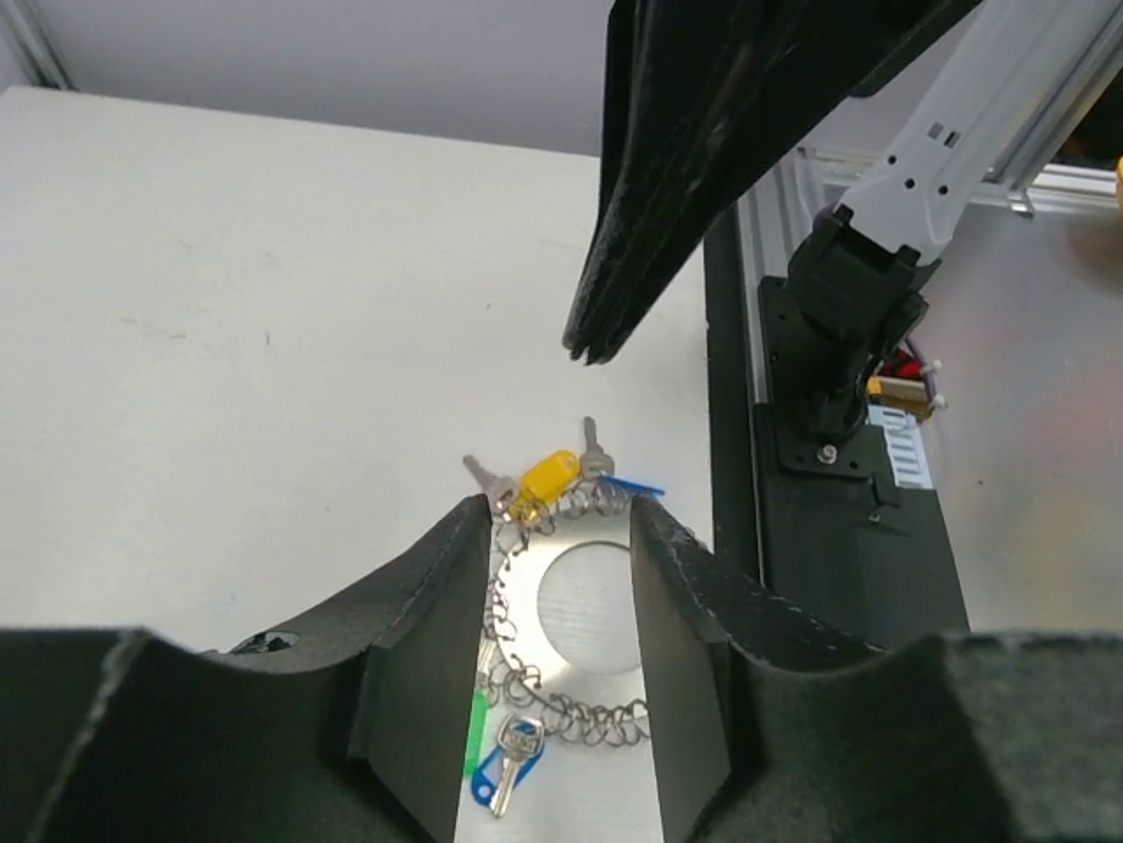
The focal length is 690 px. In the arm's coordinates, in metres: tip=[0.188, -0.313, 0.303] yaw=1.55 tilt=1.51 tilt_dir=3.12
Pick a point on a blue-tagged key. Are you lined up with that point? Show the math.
Blue-tagged key: at (497, 773)
Where the gripper would land if it went straight down: (522, 764)
Gap right in the picture ~ -0.014 m
Gap up in the picture ~ -0.005 m
Picture right, in the arm's axes = (cos(yaw), sin(yaw)) = (cos(1.55), sin(1.55)) = (0.021, 1.000)
Picture up, in the arm's axes = (-sin(yaw), cos(yaw)) = (-1.000, 0.021)
Move = gap right * picture right + gap up * picture up = -0.014 * (0.021, 1.000) + (-0.005) * (-1.000, 0.021) = (0.005, -0.014) m
New position = tip + move = (0.188, -0.313) + (0.005, -0.014) = (0.193, -0.327) m
Length of the move = sqrt(0.005**2 + (-0.014)**2) = 0.015 m
Lined up (within 0.02 m)? 0.015 < 0.02, so yes
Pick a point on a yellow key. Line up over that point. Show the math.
Yellow key: at (544, 483)
Where the gripper would land if it went straight down: (522, 764)
Gap right in the picture ~ 0.007 m
Gap up in the picture ~ 0.175 m
Picture right, in the arm's axes = (cos(yaw), sin(yaw)) = (cos(1.55), sin(1.55)) = (0.021, 1.000)
Picture up, in the arm's axes = (-sin(yaw), cos(yaw)) = (-1.000, 0.021)
Move = gap right * picture right + gap up * picture up = 0.007 * (0.021, 1.000) + 0.175 * (-1.000, 0.021) = (-0.175, 0.011) m
New position = tip + move = (0.188, -0.313) + (-0.175, 0.011) = (0.013, -0.302) m
Length of the move = sqrt((-0.175)**2 + 0.011**2) = 0.175 m
Lined up already (within 0.02 m)? 0.175 >= 0.02, so no
